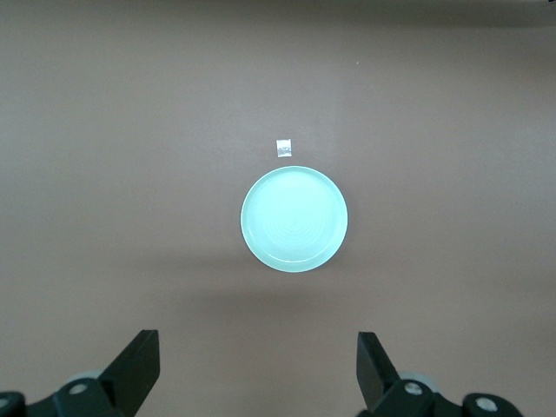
Up or down in the image: which way must the green plate at <294, 212> move to reach the small pale scrap?
=> Up.
Based on the image, is the green plate at <294, 212> more than 0.3 m across? Reply YES or NO.
=> NO.
